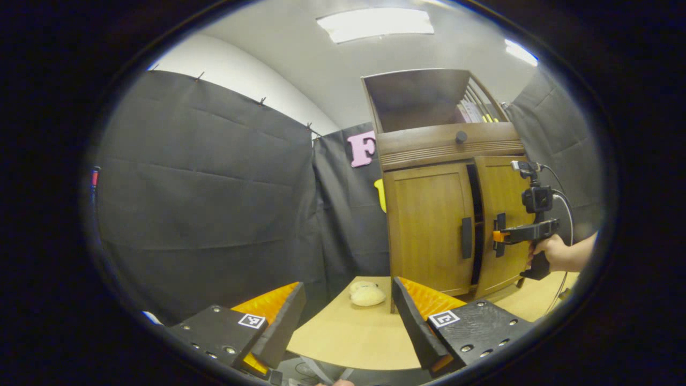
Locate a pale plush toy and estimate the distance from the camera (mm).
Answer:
(366, 295), 760 mm

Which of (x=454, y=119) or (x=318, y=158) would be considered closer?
(x=454, y=119)

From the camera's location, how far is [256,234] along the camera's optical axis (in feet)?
3.307

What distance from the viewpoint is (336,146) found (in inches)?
69.22

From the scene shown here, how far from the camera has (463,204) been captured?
0.549 m

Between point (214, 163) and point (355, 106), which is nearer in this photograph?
point (214, 163)

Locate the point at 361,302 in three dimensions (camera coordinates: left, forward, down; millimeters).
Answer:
(-98, 733, 632)

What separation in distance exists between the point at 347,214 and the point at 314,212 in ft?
1.039

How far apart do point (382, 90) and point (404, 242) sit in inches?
39.17

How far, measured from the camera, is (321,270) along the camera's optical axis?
1.466 meters

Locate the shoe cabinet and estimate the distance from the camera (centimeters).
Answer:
[444,214], 57.3 centimeters

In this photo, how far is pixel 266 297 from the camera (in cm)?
11.1

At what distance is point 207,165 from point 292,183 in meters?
0.779

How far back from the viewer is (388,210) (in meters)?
0.649

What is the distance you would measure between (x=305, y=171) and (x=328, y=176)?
0.800 feet

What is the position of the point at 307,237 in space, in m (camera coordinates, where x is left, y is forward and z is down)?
(0.309, 1.437, 0.414)

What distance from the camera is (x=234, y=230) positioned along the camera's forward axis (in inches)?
34.14

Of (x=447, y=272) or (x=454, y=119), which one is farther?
(x=454, y=119)

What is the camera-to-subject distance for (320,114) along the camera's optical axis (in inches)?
119.77
